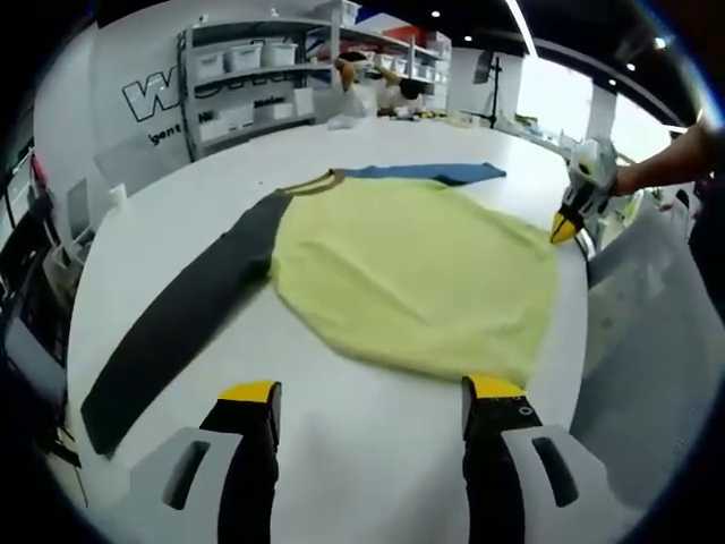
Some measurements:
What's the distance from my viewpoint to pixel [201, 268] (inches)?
9.5 in.
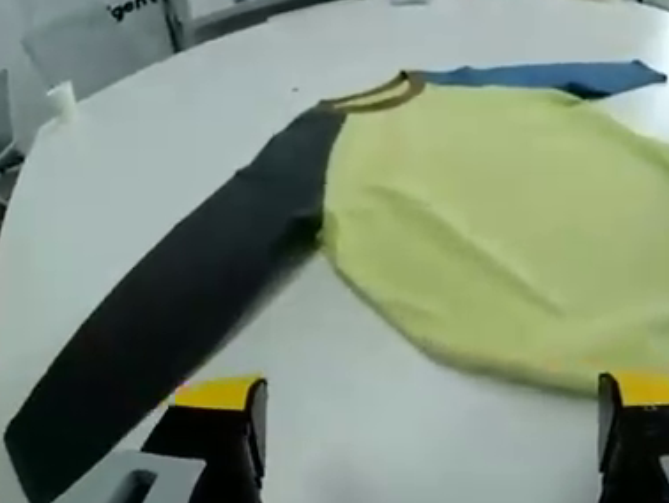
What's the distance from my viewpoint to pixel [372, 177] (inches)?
11.6 in.
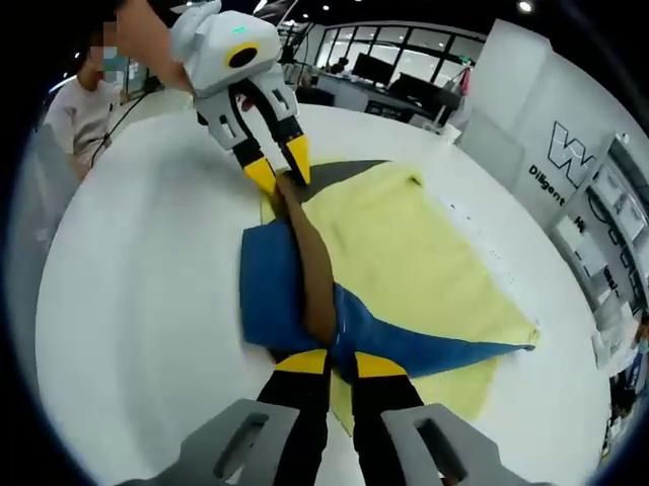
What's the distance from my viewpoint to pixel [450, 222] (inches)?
10.4 in.
